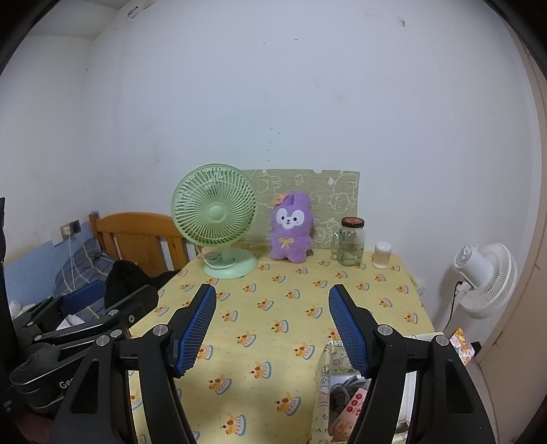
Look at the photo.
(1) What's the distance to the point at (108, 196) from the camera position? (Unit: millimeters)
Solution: 927
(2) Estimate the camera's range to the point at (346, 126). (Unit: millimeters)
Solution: 580
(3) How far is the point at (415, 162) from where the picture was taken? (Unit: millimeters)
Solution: 556
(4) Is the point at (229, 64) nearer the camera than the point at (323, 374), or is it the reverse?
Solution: point at (323, 374)
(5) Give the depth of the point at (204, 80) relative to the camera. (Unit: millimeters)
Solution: 609
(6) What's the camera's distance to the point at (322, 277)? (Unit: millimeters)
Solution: 575
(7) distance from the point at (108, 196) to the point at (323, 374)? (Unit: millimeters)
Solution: 1286
